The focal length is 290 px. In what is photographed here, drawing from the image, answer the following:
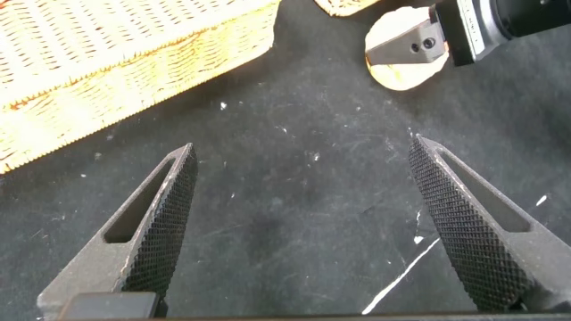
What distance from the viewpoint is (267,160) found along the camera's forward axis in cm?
23.6

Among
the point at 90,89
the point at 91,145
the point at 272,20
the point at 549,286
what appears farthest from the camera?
the point at 272,20

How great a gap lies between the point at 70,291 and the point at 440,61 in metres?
0.305

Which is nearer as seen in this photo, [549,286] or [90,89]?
[549,286]

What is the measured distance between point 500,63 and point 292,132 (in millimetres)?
275

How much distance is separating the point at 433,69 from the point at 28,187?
13.42 inches

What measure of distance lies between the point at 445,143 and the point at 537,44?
222 millimetres

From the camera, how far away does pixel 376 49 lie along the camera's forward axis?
10.47 inches

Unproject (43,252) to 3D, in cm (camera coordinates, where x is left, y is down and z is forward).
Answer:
(15.4, 6.1, 18.6)

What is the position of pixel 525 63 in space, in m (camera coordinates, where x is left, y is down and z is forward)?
(-0.294, -0.114, 0.341)

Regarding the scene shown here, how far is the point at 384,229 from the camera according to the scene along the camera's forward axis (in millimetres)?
233

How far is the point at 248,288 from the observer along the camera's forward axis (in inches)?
7.86

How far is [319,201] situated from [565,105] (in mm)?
324

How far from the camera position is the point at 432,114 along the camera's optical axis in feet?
0.940

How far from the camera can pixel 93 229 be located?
0.195 meters

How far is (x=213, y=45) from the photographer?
220 mm

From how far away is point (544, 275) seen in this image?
0.204 feet

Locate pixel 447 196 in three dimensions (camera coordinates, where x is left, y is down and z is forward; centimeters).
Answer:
(-5.3, 1.2, 9.1)

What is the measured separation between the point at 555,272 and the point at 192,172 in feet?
0.378

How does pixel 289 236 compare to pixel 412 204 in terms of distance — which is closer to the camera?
pixel 289 236

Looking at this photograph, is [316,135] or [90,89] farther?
[316,135]

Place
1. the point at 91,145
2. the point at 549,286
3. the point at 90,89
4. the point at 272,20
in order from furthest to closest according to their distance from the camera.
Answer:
the point at 272,20 → the point at 91,145 → the point at 90,89 → the point at 549,286

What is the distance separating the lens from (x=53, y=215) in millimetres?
194
